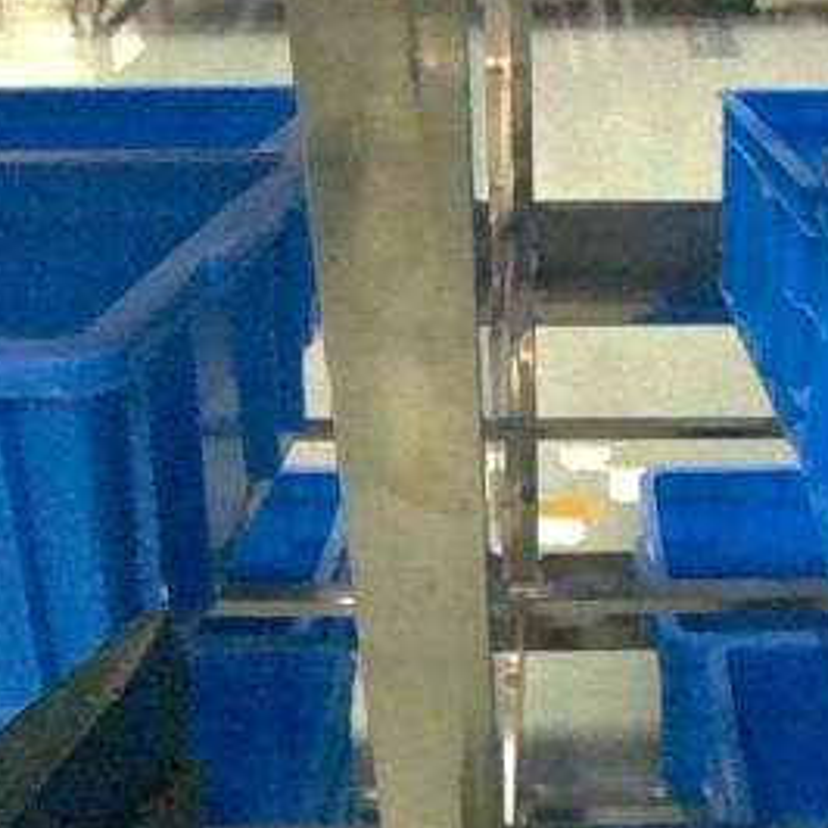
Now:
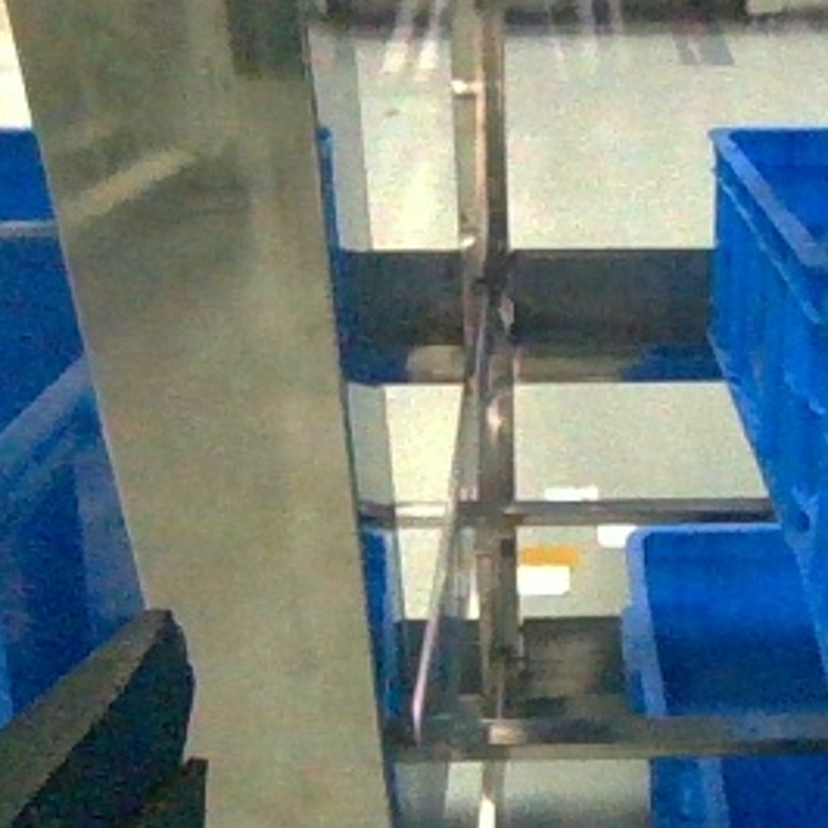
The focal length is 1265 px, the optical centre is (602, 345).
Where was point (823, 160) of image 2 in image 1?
[822, 119]
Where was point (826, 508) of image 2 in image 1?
[818, 394]
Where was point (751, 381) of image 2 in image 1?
[755, 311]
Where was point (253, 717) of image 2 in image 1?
[392, 397]
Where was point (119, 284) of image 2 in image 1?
[327, 57]
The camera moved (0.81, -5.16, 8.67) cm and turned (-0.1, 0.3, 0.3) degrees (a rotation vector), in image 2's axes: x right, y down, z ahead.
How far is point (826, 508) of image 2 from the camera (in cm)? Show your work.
Same point in image 1: (818, 394)
Lens distortion: small
With the camera's turn undone = (818, 394) rotated by (0.1, -0.3, -0.3) degrees = (811, 391)
Disparity in y = 391 - 508 = -117 px
Pixels from centre = 391 - 345 = 46 px
Depth = (focal length * move down - pixels from centre * move ahead) / disparity = (1265 * (-5.16) - 46 * 8.67) / (-117) = (-6527.4 - 398.82) / (-117) = -6926.22 / (-117) = 59.2 cm
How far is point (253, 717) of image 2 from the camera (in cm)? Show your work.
Same point in image 1: (392, 397)
Lens distortion: small
With the camera's turn undone = (392, 397) rotated by (0.1, -0.3, -0.3) degrees = (385, 396)
Disparity in y = 396 - 717 = -321 px
Pixels from centre = 396 - 345 = 51 px
Depth = (focal length * move down - pixels from centre * move ahead) / disparity = (1265 * (-5.16) - 51 * 8.67) / (-321) = (-6527.4 - 442.17) / (-321) = -6969.57 / (-321) = 21.7 cm
